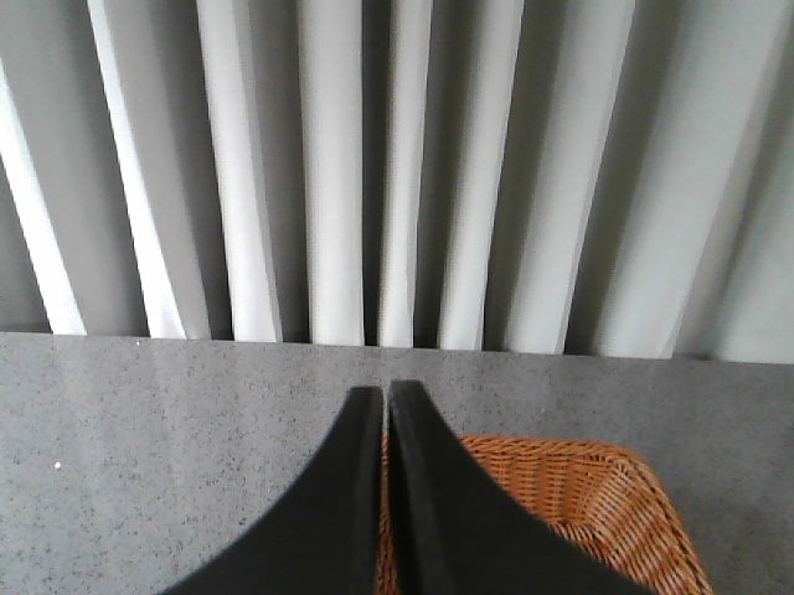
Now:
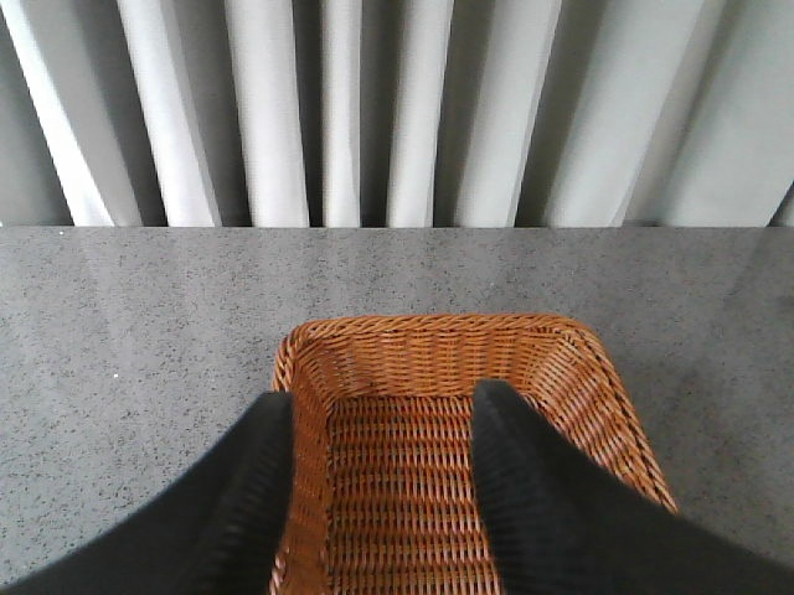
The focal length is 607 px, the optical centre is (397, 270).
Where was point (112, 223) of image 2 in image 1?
[184, 336]
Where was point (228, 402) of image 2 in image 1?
hidden
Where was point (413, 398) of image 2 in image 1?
hidden
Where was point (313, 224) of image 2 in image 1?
[368, 343]
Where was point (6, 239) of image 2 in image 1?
[89, 348]
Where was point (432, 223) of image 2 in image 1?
[482, 347]
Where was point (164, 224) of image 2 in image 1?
[230, 339]
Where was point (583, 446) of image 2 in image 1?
[641, 581]
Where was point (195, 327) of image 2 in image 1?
[254, 438]
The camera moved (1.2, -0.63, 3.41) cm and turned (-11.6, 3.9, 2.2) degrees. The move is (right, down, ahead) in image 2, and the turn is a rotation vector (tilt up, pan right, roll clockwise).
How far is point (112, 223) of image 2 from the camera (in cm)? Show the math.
Match in image 1: (184, 336)
Lens distortion: small
Without the rotation = (184, 336) rotated by (11.6, -3.9, -2.2) degrees = (137, 222)
Disparity in x = 137 - 112 = 25 px
Pixels from centre = 137 - 397 = -260 px
Depth = (focal length × move right - pixels from centre × move ahead) / disparity = (607 × 1.2 - (-260) × 3.41) / 25 = (728.4 - (-886.6)) / 25 = 1615 / 25 = 64.6 cm
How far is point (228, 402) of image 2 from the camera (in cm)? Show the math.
Match in image 1: hidden, so can't triangulate
Depth by eye ≈ 48.8 cm
